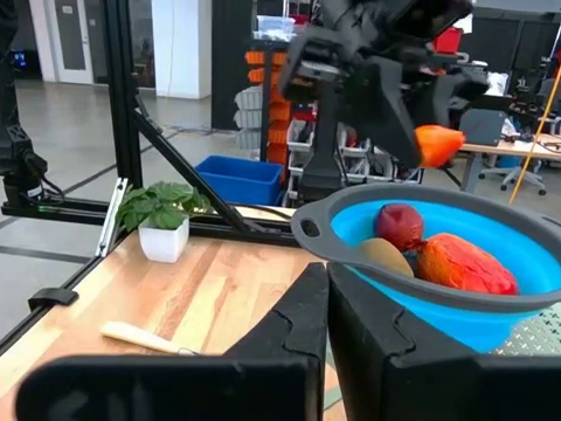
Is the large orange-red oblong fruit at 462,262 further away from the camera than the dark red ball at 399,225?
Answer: no
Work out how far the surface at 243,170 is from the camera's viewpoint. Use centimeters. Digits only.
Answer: 249.5
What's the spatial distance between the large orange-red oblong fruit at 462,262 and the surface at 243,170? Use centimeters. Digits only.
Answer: 224.1
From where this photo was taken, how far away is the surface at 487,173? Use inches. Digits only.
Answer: 145.9
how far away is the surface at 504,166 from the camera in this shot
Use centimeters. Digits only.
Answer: 369.3
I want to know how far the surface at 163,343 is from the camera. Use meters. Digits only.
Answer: 0.473
